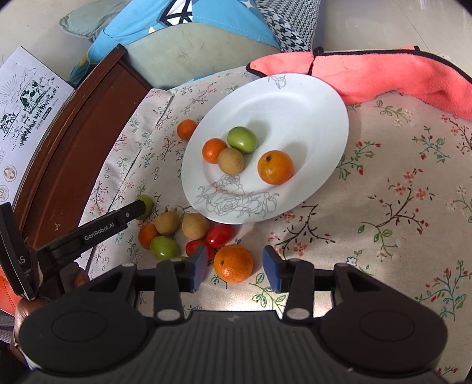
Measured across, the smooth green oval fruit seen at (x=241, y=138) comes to 3.3 centimetres.
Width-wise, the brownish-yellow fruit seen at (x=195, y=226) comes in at 2.9 centimetres.
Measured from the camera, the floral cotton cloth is 14.1 centimetres away.
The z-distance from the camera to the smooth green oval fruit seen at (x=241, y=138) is 21.9 centimetres.
